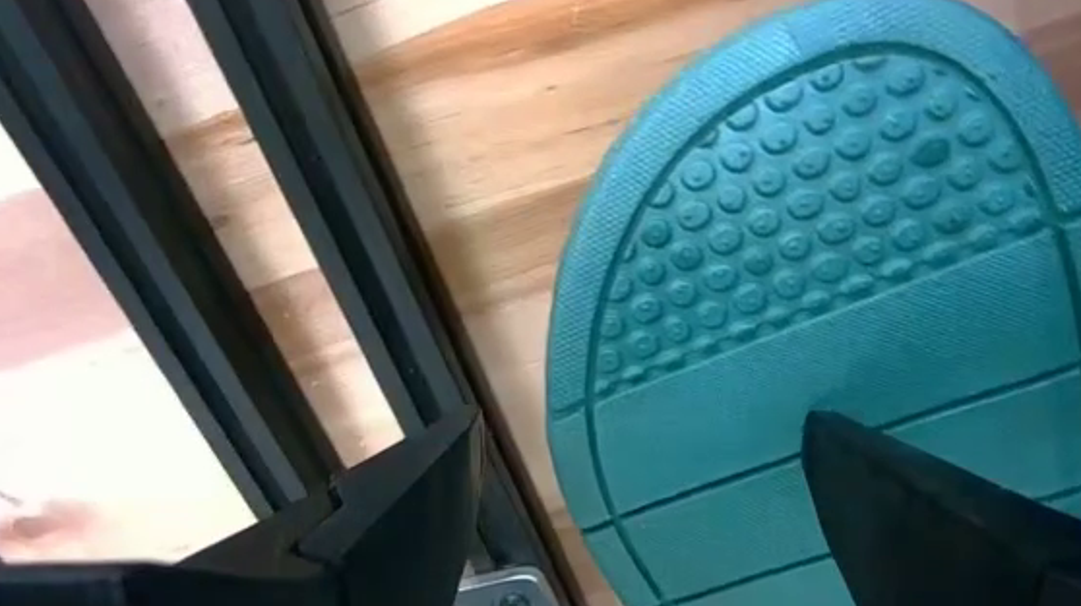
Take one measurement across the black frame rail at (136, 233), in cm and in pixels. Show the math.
True span ≈ 2.9 cm
Endpoints: (92, 259), (194, 200)
Span in the image = √((194 − 92)² + (259 − 200)²) = 118 px
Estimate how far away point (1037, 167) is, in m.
0.10
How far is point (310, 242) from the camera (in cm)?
15.3
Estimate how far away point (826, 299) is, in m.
0.11
